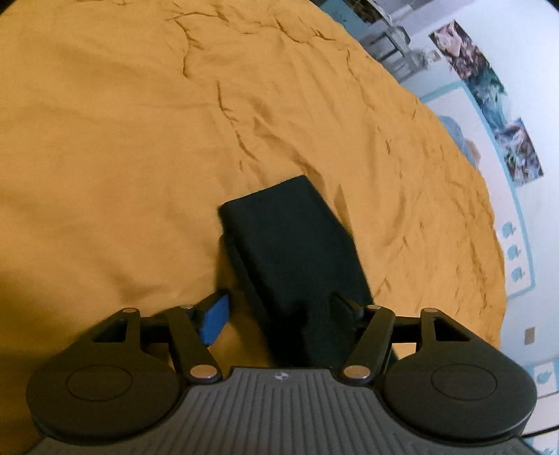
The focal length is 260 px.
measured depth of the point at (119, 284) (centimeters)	10.8
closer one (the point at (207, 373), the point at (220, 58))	point at (207, 373)
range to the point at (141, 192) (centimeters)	12.6
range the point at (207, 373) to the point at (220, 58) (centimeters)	24.3
